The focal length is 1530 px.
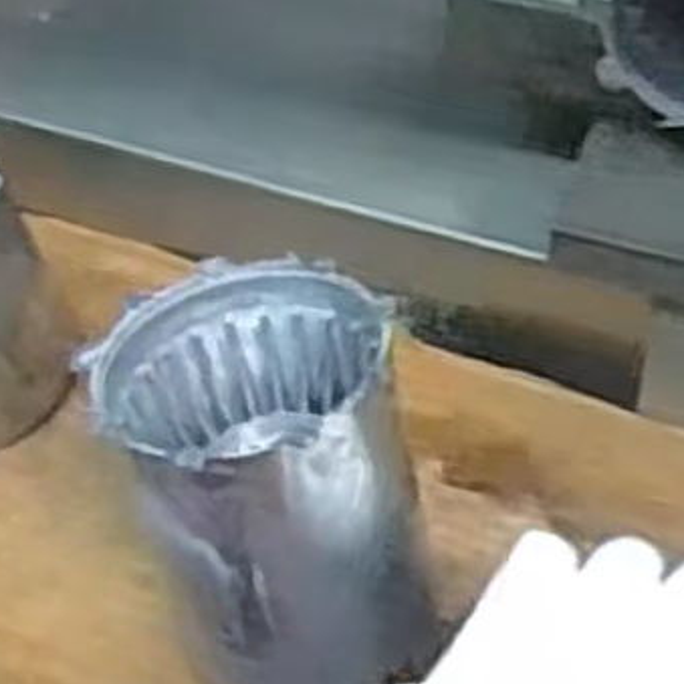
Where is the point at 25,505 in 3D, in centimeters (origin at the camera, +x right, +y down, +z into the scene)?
(-11.9, 6.1, 57.9)

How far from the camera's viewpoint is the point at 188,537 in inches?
18.07

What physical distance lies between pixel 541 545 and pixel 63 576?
0.177 meters

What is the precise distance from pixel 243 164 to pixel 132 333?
16.0 centimetres

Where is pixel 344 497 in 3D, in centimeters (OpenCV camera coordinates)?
(0.0, 4.5, 45.7)

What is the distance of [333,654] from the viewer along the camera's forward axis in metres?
0.487

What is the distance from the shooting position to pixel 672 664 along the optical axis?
0.453m

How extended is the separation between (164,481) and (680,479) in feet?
0.693

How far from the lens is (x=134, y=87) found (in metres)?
0.671

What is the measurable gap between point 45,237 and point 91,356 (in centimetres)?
18.7

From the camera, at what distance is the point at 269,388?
1.717ft

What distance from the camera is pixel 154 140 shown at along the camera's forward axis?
25.41 inches

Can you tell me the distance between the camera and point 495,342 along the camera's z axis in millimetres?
636

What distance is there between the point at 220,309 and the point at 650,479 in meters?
0.172

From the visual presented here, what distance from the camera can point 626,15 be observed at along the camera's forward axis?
20.02 inches

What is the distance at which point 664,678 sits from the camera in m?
0.450

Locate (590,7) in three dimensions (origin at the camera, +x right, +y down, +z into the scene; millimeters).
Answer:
(82, -110, 498)

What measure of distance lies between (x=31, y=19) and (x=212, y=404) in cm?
25.5
